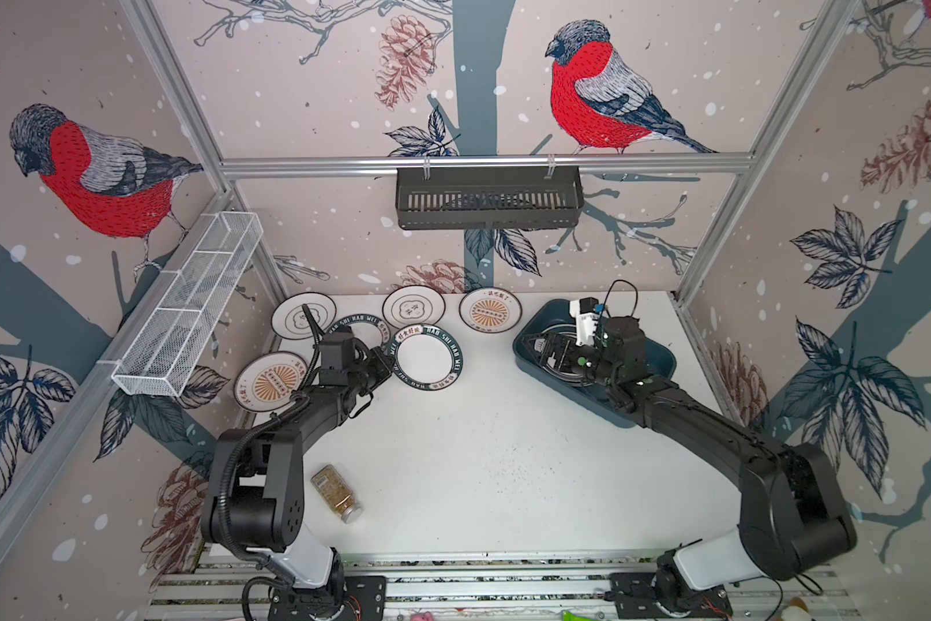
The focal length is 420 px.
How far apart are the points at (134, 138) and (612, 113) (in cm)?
91.4
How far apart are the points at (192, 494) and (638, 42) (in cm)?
126.0
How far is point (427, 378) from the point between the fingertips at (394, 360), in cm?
8.6
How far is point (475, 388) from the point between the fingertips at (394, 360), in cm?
21.3
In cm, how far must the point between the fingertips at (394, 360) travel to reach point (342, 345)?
22.3
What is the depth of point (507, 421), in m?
0.970
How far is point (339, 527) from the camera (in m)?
0.827
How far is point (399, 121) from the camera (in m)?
0.900
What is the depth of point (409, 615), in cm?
72.5
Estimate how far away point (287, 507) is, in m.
0.467
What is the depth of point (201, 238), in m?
0.847
